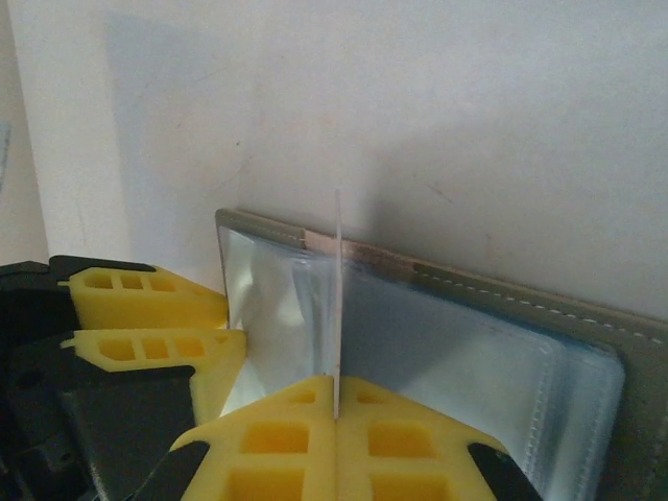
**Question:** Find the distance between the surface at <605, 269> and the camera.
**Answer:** 0.078 meters.

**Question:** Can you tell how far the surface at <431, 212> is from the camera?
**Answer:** 0.104 meters.

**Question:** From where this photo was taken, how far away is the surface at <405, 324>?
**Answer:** 0.110 meters.

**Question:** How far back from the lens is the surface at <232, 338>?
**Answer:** 0.160 meters.

